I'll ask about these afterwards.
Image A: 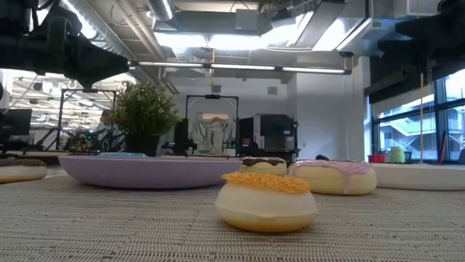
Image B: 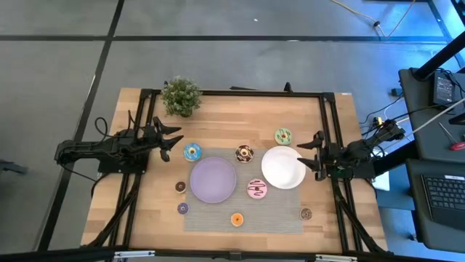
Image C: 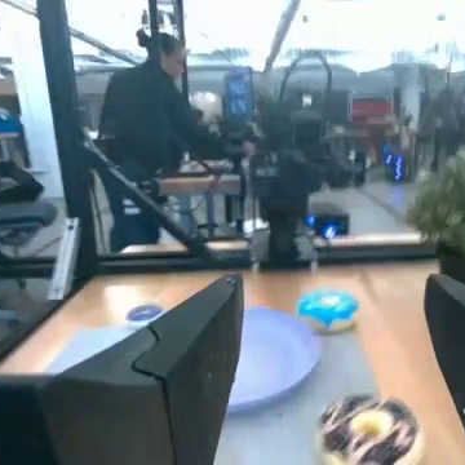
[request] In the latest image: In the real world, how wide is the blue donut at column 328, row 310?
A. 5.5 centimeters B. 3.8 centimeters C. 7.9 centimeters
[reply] C. 7.9 centimeters
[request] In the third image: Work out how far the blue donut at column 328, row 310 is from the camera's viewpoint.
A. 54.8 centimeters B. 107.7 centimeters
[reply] A. 54.8 centimeters
